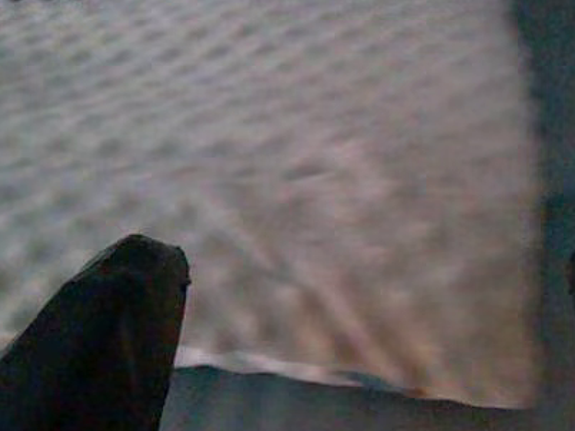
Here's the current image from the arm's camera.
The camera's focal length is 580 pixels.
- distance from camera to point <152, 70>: 31.9cm.
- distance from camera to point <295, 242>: 21.9cm.
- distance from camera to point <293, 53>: 31.6cm.
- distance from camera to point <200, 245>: 22.0cm.
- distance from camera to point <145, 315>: 8.1cm.
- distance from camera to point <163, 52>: 33.1cm.
